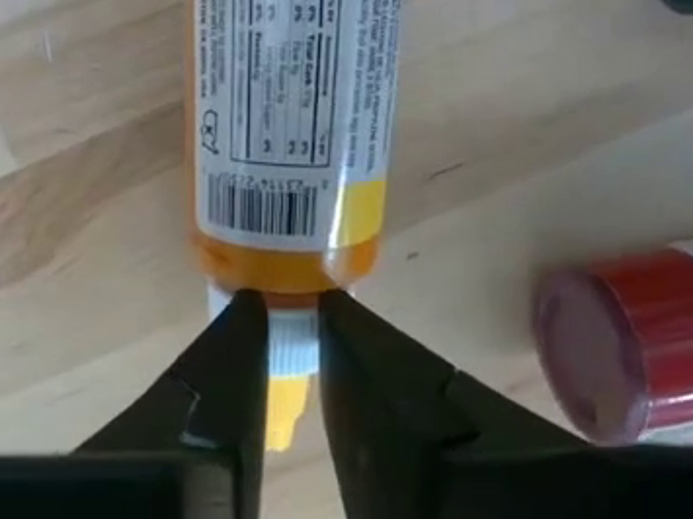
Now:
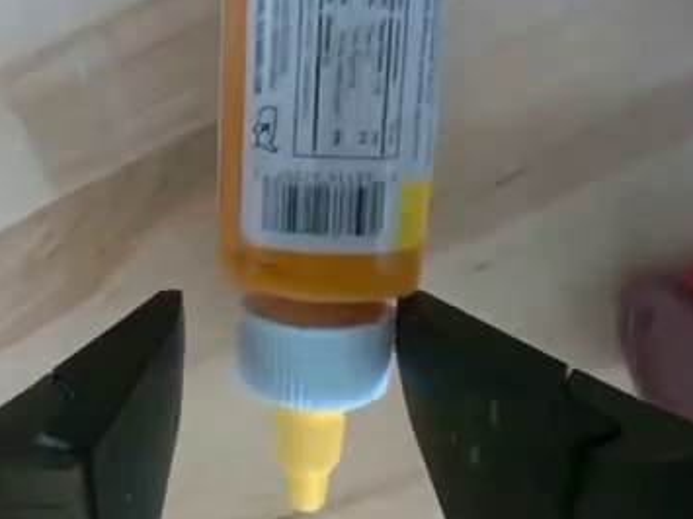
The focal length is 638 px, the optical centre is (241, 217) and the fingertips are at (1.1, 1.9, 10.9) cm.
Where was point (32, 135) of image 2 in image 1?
out of view
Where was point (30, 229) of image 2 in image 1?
out of view
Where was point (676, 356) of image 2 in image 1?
[578, 338]
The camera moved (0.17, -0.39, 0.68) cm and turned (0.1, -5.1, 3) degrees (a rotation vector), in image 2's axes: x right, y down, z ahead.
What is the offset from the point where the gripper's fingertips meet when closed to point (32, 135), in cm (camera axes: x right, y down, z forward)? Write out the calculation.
Match in image 1: out of view, so can't triangulate
Depth by eye ≈ 12.5 cm
Right of the camera = (x - centre x) * depth / focal length = (32 - 241) * 12.5 / 638 = -4.1 cm
Down from the camera = (y - centre y) * depth / focal length = (135 - 217) * 12.5 / 638 = -1.6 cm
Offset = (right, down, depth) - fingertips = (-4.1, -1.6, 12.5) - (1.1, 1.9, 10.9) = (-5.2, -3.5, 1.6) cm
Would the fingertips close on that exact spot? no
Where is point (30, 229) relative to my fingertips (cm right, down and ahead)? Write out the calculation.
Match in image 1: out of view, so can't triangulate
Depth by eye ≈ 12.8 cm
Right of the camera = (x - centre x) * depth / focal length = (30 - 241) * 12.8 / 638 = -4.2 cm
Down from the camera = (y - centre y) * depth / focal length = (229 - 217) * 12.8 / 638 = 0.2 cm
Offset = (right, down, depth) - fingertips = (-4.2, 0.2, 12.8) - (1.1, 1.9, 10.9) = (-5.3, -1.7, 1.9) cm
Would the fingertips close on that exact spot? no
